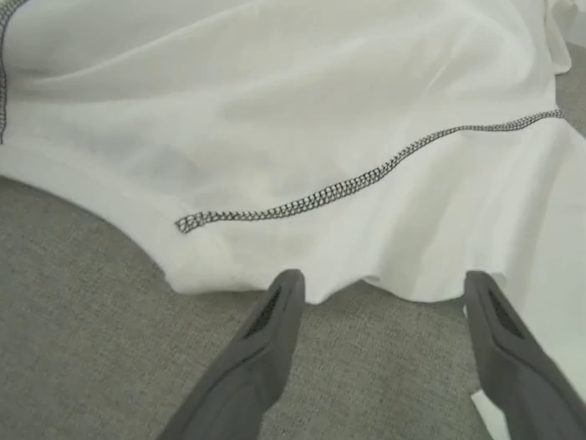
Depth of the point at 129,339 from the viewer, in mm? 170
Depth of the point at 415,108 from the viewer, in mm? 216
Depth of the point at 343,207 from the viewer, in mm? 184
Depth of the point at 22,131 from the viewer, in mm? 229
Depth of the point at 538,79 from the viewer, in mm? 218
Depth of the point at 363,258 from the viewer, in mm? 160
